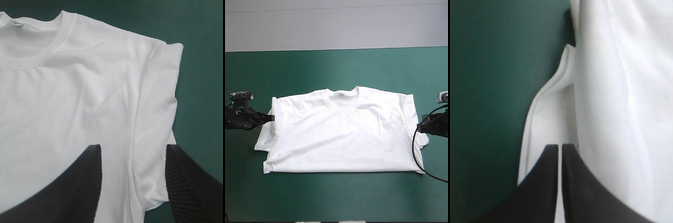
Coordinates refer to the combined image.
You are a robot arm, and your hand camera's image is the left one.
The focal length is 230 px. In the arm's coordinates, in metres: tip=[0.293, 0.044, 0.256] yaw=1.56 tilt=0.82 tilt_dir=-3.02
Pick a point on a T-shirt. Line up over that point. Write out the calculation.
T-shirt: at (155, 116)
Spot straight below the gripper: (147, 188)
Error right in the picture ≈ 0.012 m
Error up in the picture ≈ 0.089 m
Picture right, in the arm's axes = (cos(yaw), sin(yaw)) = (cos(1.56), sin(1.56)) = (0.011, 1.000)
Picture up, in the arm's axes = (-sin(yaw), cos(yaw)) = (-1.000, 0.011)
Move = error right × picture right + error up × picture up = 0.012 × (0.011, 1.000) + 0.089 × (-1.000, 0.011) = (-0.089, 0.013) m
Target = tip + move = (0.293, 0.044) + (-0.089, 0.013) = (0.204, 0.057) m
Length of the move = √((-0.089)² + 0.013²) = 0.090 m
Lined up before the move (within 0.02 m)? 0.090 ≥ 0.02, so no
